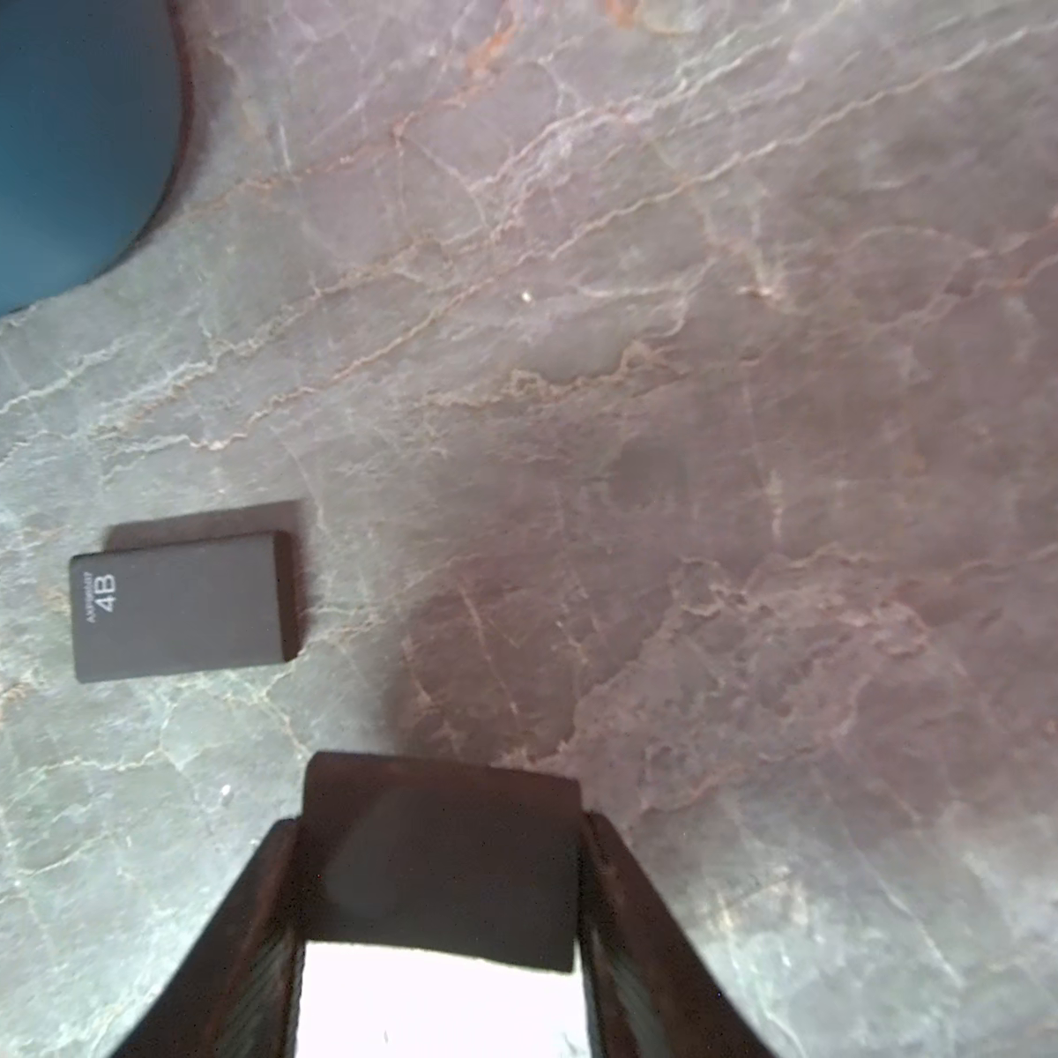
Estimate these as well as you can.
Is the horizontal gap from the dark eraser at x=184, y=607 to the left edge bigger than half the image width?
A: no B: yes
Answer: A
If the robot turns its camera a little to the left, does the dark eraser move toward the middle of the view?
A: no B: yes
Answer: B
